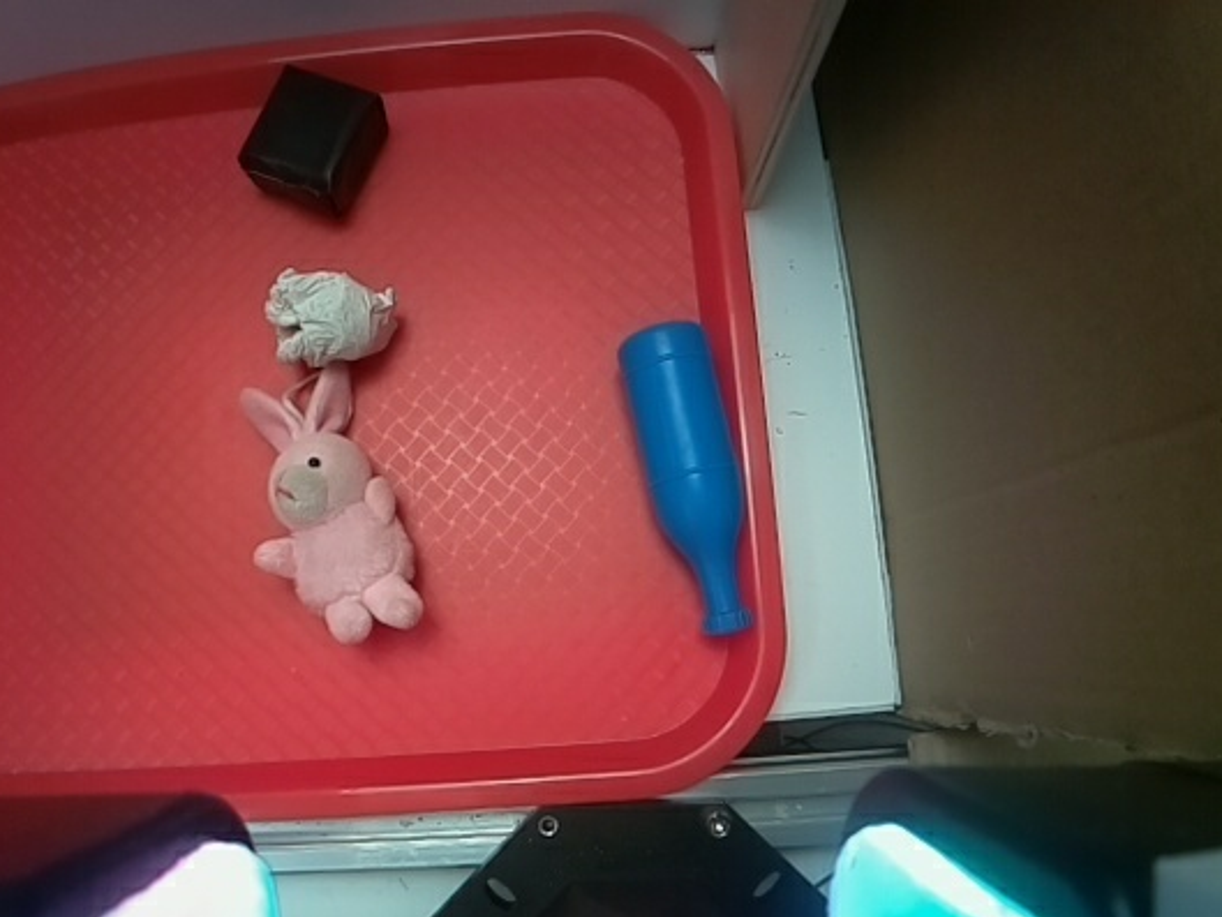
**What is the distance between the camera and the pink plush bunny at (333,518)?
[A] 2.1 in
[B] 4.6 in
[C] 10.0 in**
[C] 10.0 in

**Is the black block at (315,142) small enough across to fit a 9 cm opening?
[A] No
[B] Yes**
[B] Yes

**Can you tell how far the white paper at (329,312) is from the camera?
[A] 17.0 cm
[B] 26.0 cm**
[B] 26.0 cm

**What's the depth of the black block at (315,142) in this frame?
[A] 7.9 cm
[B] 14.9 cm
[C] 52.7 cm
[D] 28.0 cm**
[D] 28.0 cm

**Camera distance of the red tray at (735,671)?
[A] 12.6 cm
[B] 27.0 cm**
[B] 27.0 cm

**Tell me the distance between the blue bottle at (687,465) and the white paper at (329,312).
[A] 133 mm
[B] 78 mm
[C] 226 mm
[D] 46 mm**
[A] 133 mm

